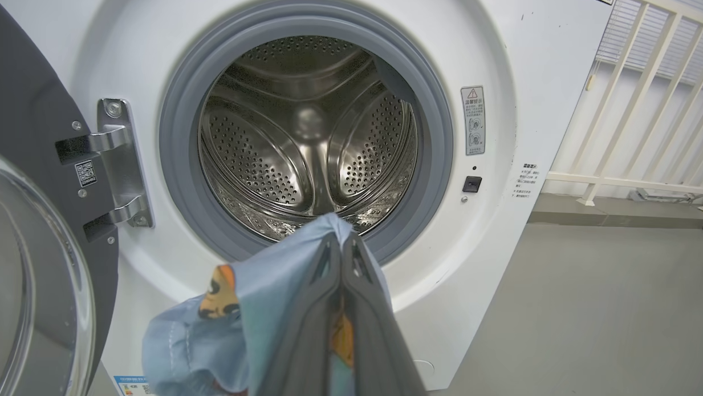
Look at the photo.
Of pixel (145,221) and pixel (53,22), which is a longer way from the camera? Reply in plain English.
Of pixel (145,221) and pixel (53,22), the one with the larger depth is pixel (145,221).

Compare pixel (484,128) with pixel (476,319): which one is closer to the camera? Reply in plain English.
Weighing pixel (484,128) against pixel (476,319) for camera distance, the nearer is pixel (484,128).

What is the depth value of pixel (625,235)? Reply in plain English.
The camera sees pixel (625,235) at a depth of 53.0 inches.

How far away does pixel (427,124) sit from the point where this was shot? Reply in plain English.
Pixel (427,124) sits 12.9 inches from the camera.

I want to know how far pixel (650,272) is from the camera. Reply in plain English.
In camera coordinates, pixel (650,272) has a depth of 42.7 inches.

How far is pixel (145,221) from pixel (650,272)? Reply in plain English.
Measured point to point, pixel (145,221) and pixel (650,272) are 65.0 inches apart.

